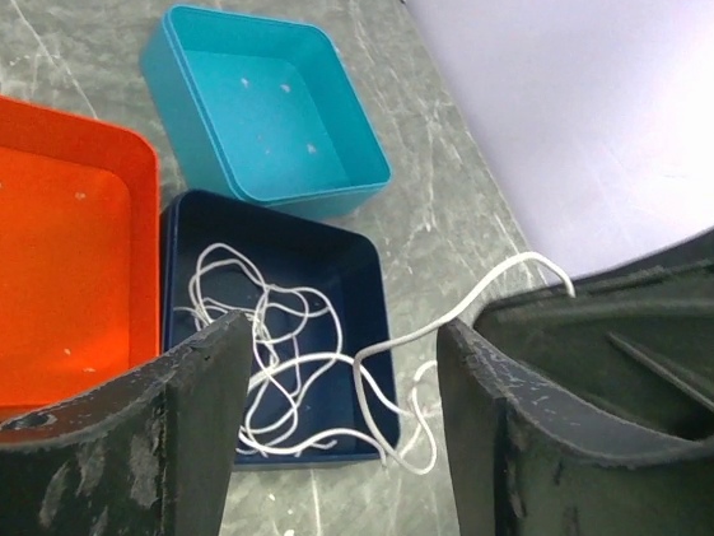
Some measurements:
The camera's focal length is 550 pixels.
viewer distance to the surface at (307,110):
58 centimetres
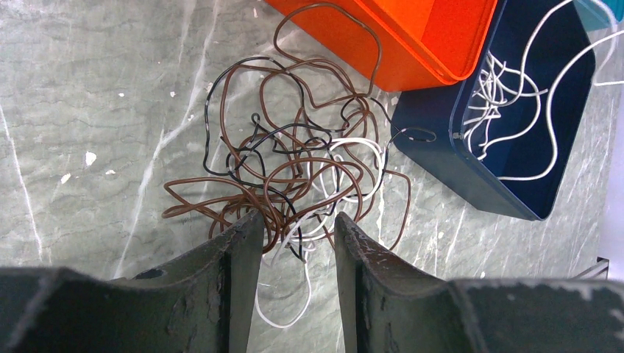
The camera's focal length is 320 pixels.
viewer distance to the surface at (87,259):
15 centimetres
